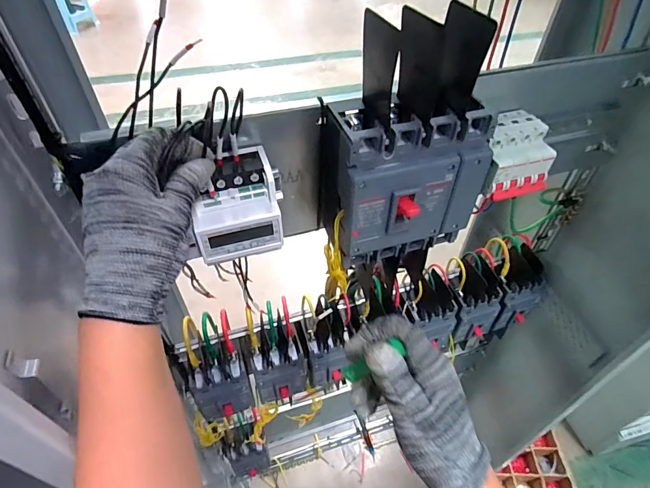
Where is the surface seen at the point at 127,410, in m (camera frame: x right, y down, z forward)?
(-0.121, 0.102, 0.246)

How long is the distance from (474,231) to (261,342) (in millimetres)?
544

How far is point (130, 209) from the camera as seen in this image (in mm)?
252

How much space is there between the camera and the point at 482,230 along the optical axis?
862mm

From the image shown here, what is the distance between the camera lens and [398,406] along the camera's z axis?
11.01 inches

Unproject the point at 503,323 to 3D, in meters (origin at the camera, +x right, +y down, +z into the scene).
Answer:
(0.312, 0.138, 0.699)

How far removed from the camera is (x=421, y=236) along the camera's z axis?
425mm

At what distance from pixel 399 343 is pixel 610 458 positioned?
4.690 ft

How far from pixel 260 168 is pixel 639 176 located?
1.833 feet

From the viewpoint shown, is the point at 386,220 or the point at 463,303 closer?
the point at 386,220

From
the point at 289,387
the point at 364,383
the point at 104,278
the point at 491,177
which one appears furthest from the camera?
the point at 289,387

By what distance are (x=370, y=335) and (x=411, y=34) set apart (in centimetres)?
24.4

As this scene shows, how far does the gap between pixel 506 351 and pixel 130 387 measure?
845 mm

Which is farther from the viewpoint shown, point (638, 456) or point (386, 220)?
point (638, 456)

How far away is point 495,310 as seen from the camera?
657 mm

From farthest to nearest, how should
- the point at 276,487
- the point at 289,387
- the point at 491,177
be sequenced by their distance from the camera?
1. the point at 276,487
2. the point at 289,387
3. the point at 491,177

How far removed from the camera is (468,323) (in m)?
0.653

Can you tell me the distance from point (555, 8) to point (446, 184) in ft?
1.233

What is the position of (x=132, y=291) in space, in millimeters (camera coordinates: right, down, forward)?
(-119, 30, 248)

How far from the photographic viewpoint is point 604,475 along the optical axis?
125.0 cm

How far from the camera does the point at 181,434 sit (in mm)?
277

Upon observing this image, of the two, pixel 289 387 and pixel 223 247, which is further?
pixel 289 387

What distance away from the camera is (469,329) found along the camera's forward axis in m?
0.664
